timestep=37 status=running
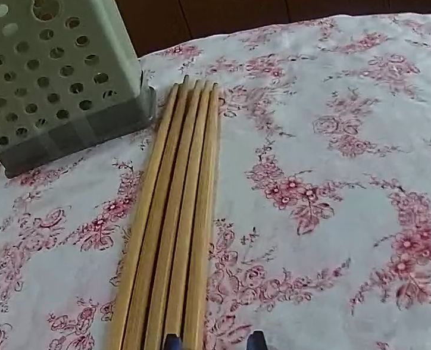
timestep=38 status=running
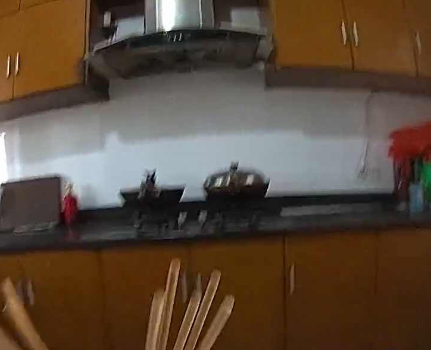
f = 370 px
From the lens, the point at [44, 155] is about 1974 mm away.
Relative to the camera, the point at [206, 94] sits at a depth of 1978 mm.
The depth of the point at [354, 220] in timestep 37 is 147 mm.
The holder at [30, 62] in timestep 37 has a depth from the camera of 199 mm.
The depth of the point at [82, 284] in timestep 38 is 1385 mm.
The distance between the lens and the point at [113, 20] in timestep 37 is 207 mm.
